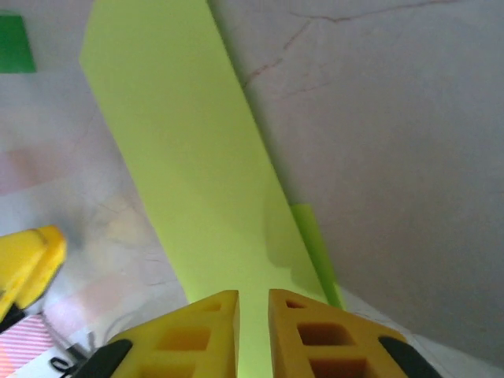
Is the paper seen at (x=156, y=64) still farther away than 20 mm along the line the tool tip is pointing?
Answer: Yes
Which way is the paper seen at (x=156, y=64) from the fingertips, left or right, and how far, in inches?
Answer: left: 1.4
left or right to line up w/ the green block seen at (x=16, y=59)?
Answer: left
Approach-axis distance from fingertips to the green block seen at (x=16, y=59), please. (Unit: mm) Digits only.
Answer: 129
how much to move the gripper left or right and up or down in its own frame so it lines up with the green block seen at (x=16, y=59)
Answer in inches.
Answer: left: 5.5, then up: 2.4
